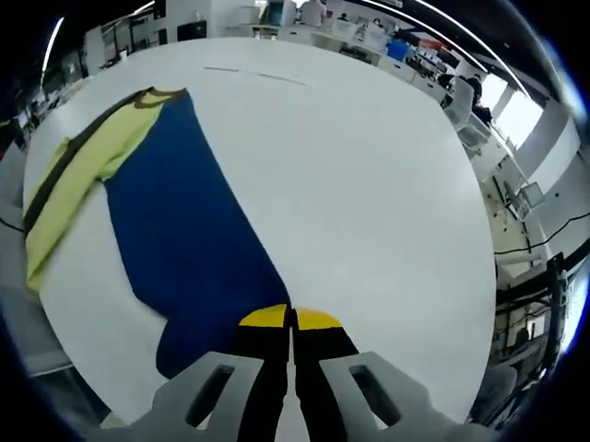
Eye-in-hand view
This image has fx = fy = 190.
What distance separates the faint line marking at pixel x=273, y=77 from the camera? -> 330 millimetres.
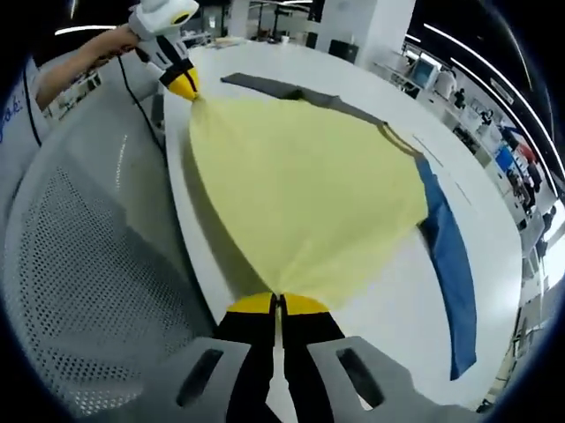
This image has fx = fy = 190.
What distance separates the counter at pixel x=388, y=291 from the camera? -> 167 millimetres.
